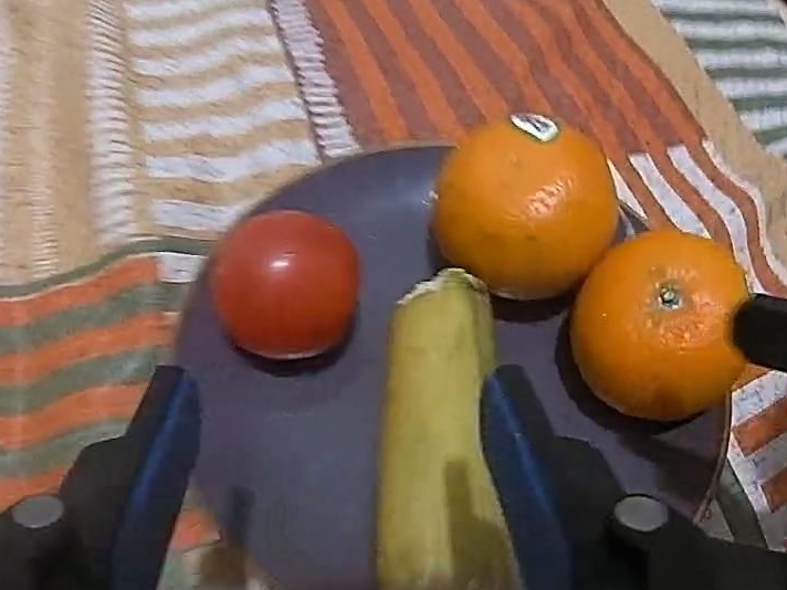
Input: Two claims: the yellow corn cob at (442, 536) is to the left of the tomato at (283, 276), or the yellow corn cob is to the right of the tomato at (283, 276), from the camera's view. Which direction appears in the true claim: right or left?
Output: Right.
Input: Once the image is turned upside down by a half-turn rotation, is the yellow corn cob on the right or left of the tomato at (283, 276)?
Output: Left.
